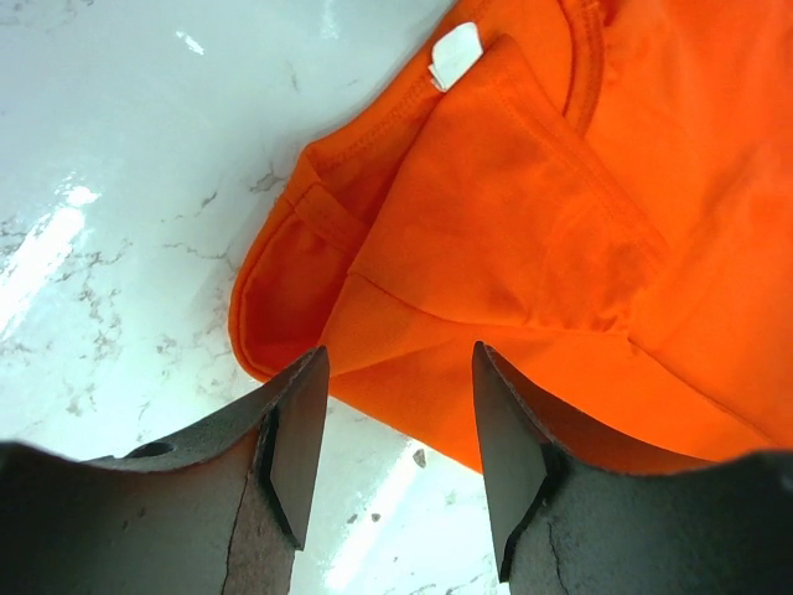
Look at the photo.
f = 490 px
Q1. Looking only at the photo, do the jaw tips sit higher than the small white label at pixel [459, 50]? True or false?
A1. false

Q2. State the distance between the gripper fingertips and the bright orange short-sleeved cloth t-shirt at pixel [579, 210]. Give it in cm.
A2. about 14.7 centimeters

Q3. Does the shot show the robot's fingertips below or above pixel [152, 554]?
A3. above

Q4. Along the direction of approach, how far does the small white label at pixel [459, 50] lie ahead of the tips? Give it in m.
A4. about 0.125 meters

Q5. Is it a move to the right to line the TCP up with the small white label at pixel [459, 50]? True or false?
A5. true

